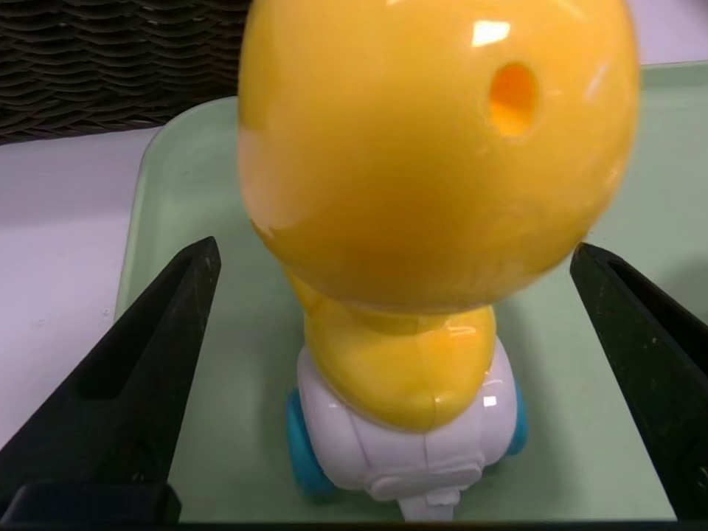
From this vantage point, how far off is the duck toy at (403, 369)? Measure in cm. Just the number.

9.0

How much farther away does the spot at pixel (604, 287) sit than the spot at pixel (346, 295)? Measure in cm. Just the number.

4.0

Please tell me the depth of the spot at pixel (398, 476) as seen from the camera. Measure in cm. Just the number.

9.8

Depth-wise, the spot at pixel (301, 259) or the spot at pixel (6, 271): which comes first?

spot at pixel (301, 259)

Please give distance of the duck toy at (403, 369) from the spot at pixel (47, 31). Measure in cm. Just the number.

16.0

